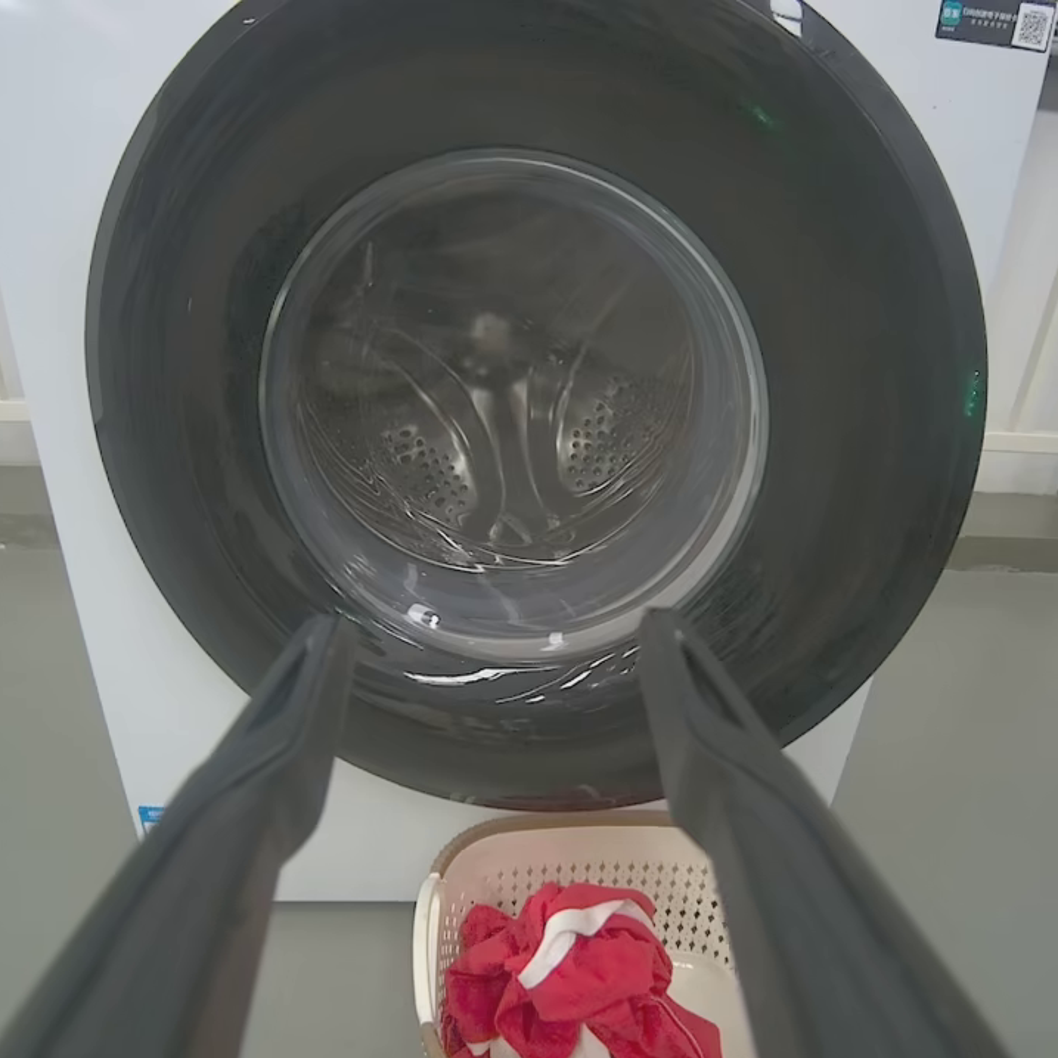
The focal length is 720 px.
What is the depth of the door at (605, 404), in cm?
39.3
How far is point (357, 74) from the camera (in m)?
0.346
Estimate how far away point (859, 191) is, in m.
0.325
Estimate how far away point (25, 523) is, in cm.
136.6
